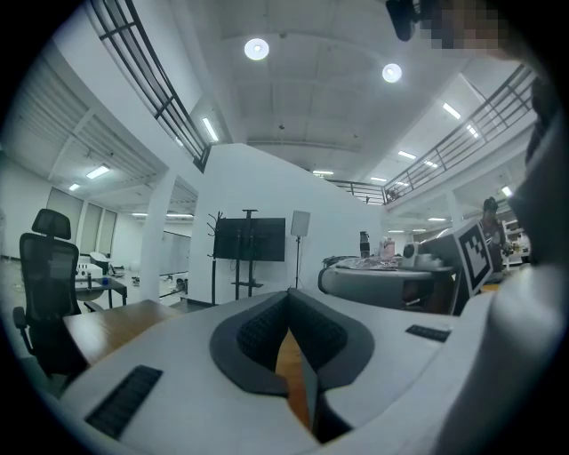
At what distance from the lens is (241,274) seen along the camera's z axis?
217.6 cm

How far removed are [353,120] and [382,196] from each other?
3317mm

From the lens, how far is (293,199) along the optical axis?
8.546 ft

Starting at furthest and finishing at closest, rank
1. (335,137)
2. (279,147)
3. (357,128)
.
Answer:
(279,147)
(335,137)
(357,128)

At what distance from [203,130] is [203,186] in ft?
10.96

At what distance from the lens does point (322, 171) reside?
7.02 meters

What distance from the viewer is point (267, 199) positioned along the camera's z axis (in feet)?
8.43

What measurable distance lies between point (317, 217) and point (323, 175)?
212.28 inches

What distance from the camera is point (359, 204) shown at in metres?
2.70

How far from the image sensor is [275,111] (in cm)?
418.1

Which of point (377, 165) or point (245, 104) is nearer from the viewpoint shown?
point (245, 104)

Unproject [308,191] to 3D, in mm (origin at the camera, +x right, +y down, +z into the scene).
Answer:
(470, -691, 2670)

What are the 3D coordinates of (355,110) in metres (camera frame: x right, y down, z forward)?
(2.589, -4.298, 3.771)

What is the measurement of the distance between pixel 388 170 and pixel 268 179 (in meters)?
6.90

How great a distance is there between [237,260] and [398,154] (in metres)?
7.64

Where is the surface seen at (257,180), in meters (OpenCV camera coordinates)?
(-0.587, -0.916, 2.653)

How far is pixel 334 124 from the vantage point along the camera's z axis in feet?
15.00

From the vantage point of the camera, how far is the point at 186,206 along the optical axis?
12.310 ft

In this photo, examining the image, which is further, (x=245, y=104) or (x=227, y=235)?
(x=245, y=104)

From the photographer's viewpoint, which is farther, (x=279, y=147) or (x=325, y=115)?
(x=279, y=147)

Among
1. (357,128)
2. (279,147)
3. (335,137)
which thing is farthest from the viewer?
(279,147)

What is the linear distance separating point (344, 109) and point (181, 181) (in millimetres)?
5695

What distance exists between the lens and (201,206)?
8.178 ft
